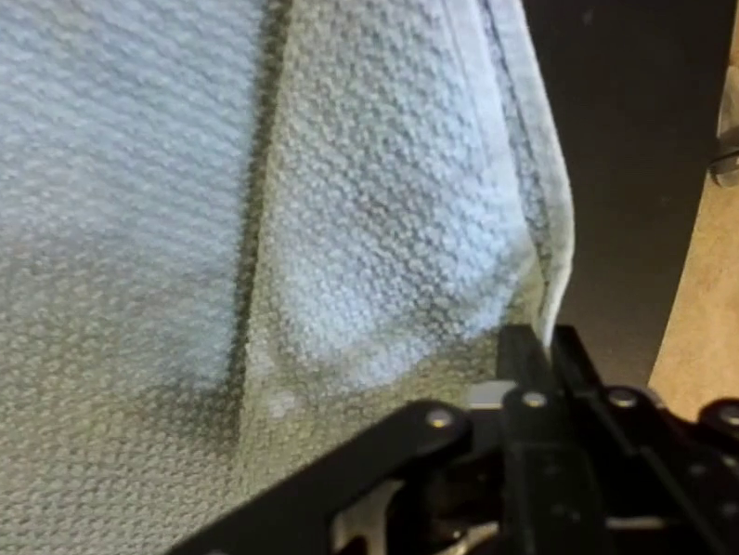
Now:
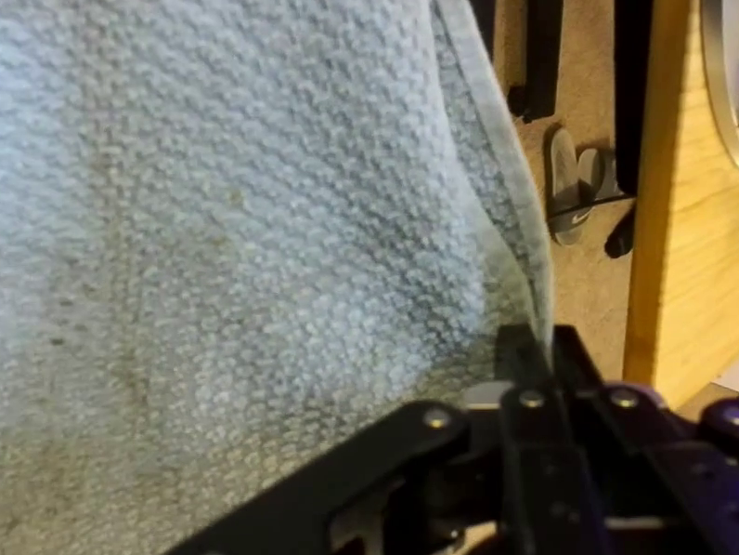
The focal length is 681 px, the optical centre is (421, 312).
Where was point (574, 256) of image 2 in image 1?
[735, 197]
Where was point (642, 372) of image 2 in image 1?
out of view
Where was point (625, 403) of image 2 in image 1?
on the gripper
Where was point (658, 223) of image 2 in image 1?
out of view
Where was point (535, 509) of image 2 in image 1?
on the gripper
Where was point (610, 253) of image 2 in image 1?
out of view
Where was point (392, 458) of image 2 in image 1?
on the gripper
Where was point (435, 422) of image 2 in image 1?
on the gripper
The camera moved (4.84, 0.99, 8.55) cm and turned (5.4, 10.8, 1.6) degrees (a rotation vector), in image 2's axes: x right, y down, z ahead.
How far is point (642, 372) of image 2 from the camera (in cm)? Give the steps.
Same point in image 1: out of view, so can't triangulate
Depth by eye ≈ 34.8 cm
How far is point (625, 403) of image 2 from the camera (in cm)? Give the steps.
Same point in image 1: it moves with the camera, so can't triangulate
Depth by eye ≈ 12.8 cm
